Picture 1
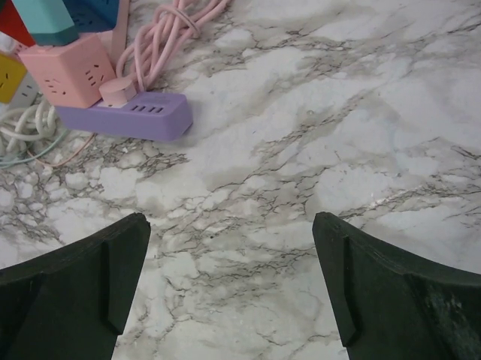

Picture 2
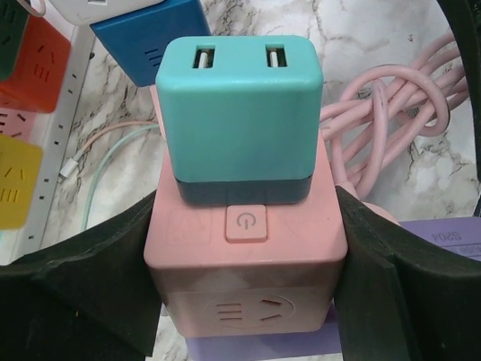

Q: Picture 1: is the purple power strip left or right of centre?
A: left
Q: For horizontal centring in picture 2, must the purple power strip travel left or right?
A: left
